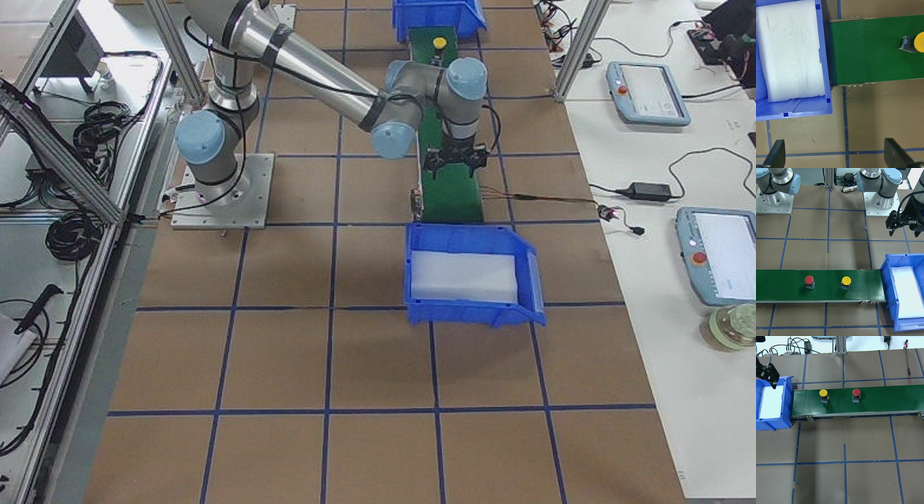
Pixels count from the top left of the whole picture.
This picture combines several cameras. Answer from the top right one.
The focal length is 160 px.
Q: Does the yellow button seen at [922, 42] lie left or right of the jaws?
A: Right
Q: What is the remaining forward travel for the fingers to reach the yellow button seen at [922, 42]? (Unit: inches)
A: 7.0 inches
